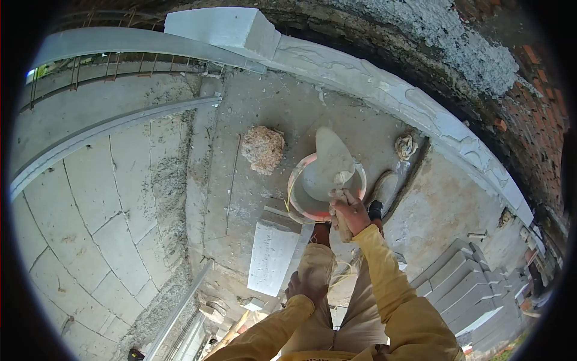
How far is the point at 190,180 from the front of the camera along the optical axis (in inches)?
38.60

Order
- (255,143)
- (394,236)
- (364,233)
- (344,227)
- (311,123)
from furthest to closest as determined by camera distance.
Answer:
(394,236), (311,123), (255,143), (344,227), (364,233)

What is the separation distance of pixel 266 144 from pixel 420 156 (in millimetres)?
705

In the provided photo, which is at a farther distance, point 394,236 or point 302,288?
point 394,236

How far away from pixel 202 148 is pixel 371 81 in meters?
0.824

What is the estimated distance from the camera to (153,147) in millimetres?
627

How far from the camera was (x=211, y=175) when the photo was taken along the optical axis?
0.988 m

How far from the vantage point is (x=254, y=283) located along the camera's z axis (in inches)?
38.17

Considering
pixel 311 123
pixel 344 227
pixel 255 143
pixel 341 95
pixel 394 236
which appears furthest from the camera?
pixel 394 236

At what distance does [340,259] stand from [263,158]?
82.9 cm

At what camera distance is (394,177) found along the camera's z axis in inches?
30.85

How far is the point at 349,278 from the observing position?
3.470 ft

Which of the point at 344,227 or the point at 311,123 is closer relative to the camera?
the point at 344,227

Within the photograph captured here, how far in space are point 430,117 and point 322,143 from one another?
1.221 ft

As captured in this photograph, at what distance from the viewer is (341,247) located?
3.389 ft

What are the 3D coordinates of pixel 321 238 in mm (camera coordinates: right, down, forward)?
(115, 256, 715)

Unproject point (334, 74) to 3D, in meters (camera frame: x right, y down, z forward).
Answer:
(0.117, -0.288, 0.463)

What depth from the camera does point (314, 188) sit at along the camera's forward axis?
80.1 cm

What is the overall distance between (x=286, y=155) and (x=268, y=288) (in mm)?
793

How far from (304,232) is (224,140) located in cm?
69.0

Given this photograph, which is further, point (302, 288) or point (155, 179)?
point (155, 179)

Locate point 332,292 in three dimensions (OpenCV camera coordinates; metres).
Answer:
(0.293, 0.859, 1.140)

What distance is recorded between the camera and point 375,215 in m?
0.760
